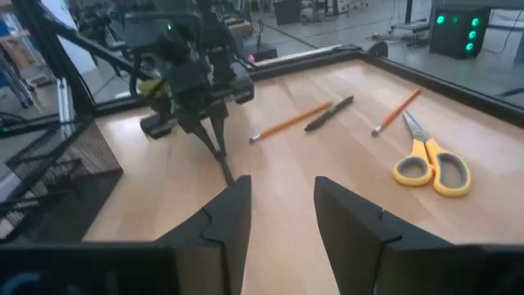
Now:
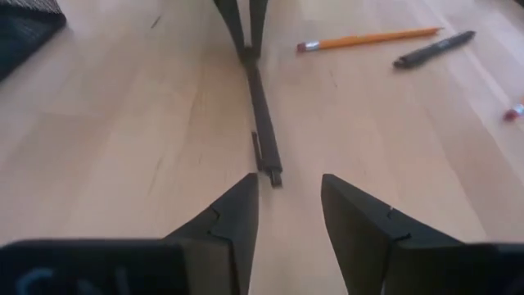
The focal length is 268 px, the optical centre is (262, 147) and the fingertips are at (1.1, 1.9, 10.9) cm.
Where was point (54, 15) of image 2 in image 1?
[117, 170]
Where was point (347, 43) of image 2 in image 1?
[278, 128]
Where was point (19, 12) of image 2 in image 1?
[99, 176]
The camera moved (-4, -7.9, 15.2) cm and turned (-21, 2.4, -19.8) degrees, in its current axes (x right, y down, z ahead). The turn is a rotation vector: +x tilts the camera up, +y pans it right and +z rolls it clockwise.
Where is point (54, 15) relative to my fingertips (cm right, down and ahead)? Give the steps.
Same point in image 1: (117, 170)
Lens distortion: small
Without the rotation = (117, 170) rotated by (21, -2.4, 19.8) degrees = (110, 12)
Parallax in x = 110 − 54 = 56 px
Pixels from centre = 110 − 262 = -152 px
Depth = (focal length × move right − pixels from centre × move ahead) / parallax = (268 × (-4) − (-152) × 15.2) / 56 = (-1072 − (-2310.4)) / 56 = 1238.4 / 56 = 22.1 cm
Right of the camera ≈ -17.4 cm
Down from the camera ≈ -11.0 cm
Offset = (right, down, depth) − fingertips = (-17.4, -11.0, 22.1) − (1.1, 1.9, 10.9) = (-18.5, -12.9, 11.2) cm
Between the fingers? no
